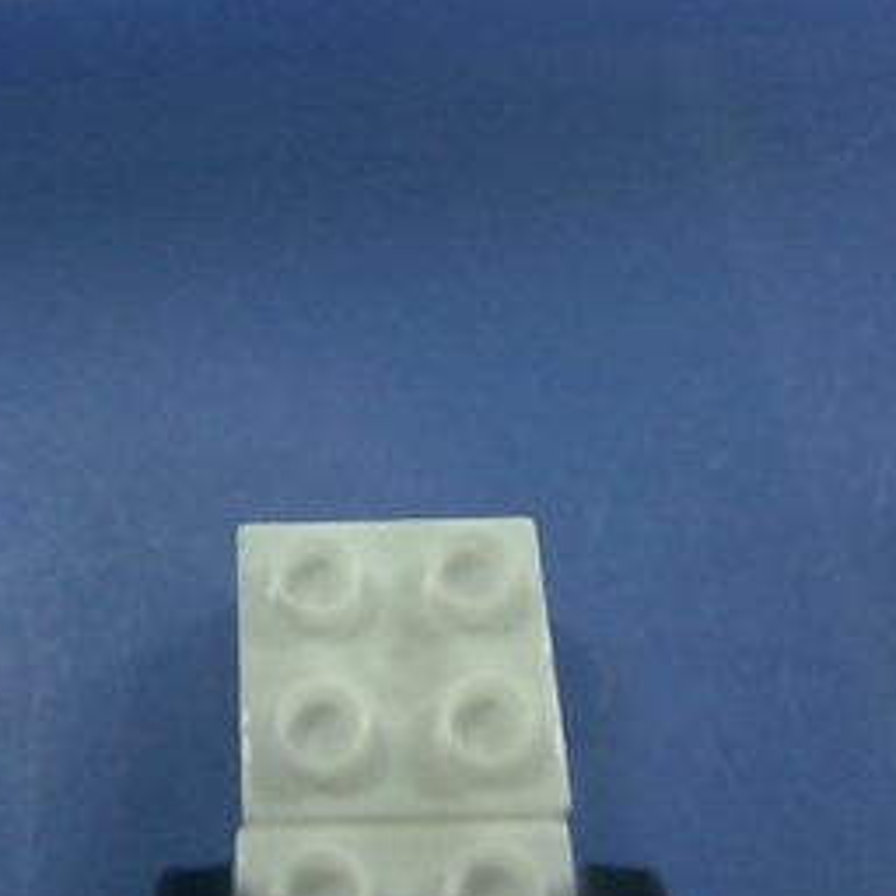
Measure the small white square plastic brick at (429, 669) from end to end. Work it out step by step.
Physical span ≈ 3.1 cm
Opposite edges: (244, 673), (552, 667)
Span in the image = √((552 − 244)² + (673 − 667)²) = 308 px
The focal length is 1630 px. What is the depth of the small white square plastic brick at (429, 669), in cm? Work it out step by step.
Distance from the camera = focal length × physical span / span in the image = 1630 × 3.1 / 308 = 16.4 cm
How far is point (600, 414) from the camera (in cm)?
20.5
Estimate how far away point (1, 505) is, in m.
0.20
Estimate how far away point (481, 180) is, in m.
0.23
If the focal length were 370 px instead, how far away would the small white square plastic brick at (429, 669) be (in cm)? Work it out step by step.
Distance from the camera = focal length × physical span / span in the image = 370 × 3.1 / 308 = 3.7 cm
